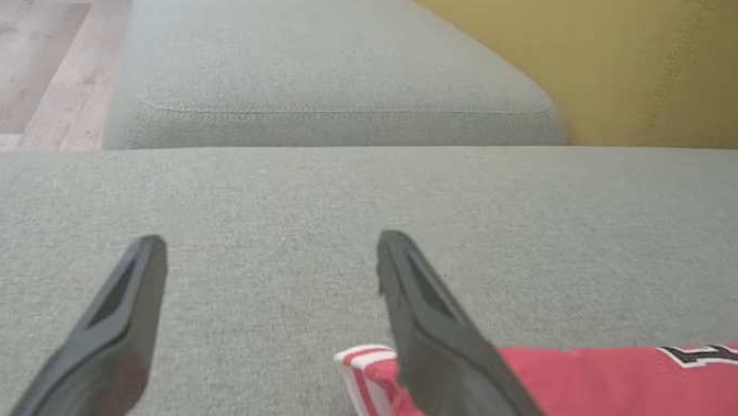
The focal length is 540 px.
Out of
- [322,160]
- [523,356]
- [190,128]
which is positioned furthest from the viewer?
[190,128]

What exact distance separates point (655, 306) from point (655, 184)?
168mm

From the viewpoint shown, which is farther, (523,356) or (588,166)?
(588,166)

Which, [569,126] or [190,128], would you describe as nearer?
[190,128]

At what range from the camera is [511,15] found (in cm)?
88.7

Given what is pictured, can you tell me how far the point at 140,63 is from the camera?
2.034 feet

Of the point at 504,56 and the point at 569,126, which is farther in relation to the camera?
the point at 504,56

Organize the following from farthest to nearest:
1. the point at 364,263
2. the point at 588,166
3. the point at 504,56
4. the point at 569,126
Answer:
the point at 504,56, the point at 569,126, the point at 588,166, the point at 364,263

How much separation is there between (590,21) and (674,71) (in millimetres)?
128

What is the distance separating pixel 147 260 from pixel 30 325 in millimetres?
178

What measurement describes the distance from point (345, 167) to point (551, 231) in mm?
144

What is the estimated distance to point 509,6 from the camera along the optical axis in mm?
893

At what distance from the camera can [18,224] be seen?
0.28 meters

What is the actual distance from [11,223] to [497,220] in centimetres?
29.5

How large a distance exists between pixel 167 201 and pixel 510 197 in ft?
0.76

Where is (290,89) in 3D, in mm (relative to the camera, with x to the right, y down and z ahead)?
(-88, -133, 596)

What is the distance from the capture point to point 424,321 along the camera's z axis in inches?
3.31

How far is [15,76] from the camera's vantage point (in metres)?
1.34

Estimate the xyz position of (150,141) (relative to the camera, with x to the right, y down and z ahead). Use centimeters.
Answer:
(-23.1, -7.2, 54.1)

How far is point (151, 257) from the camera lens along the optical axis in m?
0.09

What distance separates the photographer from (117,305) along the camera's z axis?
8.3 cm

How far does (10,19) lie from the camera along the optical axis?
176.3cm

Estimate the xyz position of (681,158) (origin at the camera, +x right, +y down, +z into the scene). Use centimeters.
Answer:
(26.9, -4.3, 51.8)
